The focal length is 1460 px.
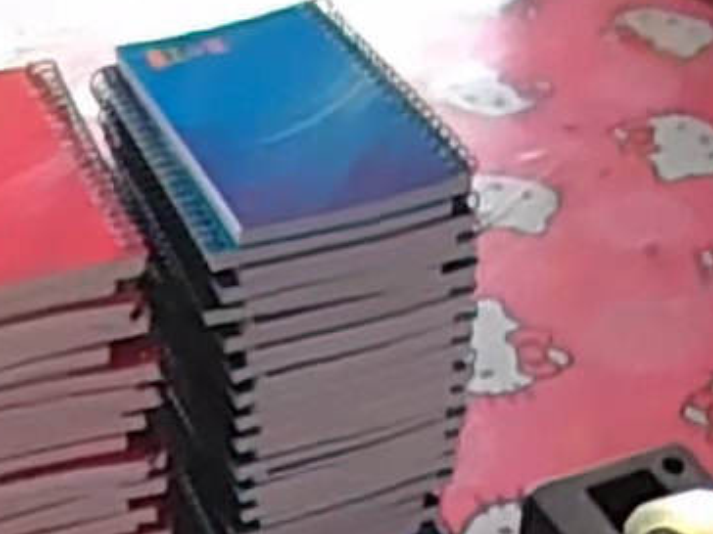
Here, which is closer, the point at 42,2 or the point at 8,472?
the point at 8,472

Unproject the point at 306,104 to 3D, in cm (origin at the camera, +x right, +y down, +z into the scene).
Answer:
(-1.8, -5.7, 51.8)

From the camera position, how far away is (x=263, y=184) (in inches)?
18.60

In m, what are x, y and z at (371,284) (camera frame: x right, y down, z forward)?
(0.005, 0.006, 0.482)

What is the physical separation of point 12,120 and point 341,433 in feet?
0.520

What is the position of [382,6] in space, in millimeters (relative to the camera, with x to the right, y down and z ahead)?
(19, -203, 1167)

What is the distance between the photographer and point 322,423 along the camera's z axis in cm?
51.2

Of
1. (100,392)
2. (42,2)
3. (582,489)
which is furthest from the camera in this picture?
(42,2)

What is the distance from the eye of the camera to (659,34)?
3.664 ft

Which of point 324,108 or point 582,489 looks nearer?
point 324,108

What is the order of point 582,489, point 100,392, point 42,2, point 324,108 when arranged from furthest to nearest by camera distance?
point 42,2 > point 582,489 > point 324,108 > point 100,392

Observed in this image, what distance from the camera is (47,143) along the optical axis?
19.36 inches

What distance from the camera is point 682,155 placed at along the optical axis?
0.973 m

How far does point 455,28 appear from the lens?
112.2cm

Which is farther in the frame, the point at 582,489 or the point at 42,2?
the point at 42,2

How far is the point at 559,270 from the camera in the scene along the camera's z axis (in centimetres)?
86.8

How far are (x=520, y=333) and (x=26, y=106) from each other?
15.16 inches

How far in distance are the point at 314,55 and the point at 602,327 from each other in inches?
13.35

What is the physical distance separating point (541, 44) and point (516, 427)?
427mm

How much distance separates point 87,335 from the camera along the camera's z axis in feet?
1.445

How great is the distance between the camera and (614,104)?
40.45 inches

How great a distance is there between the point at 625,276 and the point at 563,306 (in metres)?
0.050

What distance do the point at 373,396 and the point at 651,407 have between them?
293 mm
